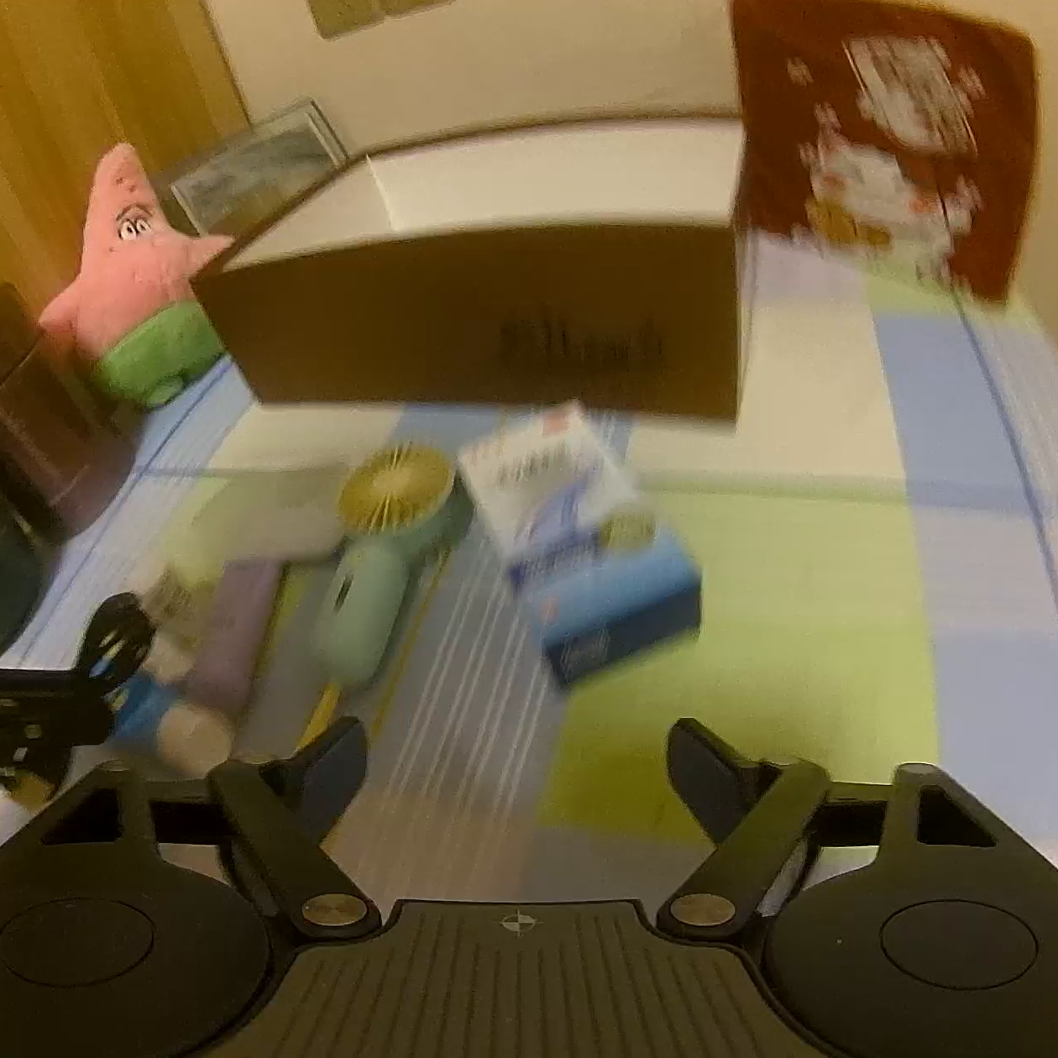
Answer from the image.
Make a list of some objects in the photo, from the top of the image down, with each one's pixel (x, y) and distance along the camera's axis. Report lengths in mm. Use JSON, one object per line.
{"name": "picture frame", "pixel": [229, 187], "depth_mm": 524}
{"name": "brown cardboard box", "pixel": [595, 264], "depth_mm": 257}
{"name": "pink starfish plush toy", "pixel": [131, 308], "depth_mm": 402}
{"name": "green handled brush", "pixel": [396, 508], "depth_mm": 285}
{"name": "blue and white box", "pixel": [601, 580], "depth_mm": 224}

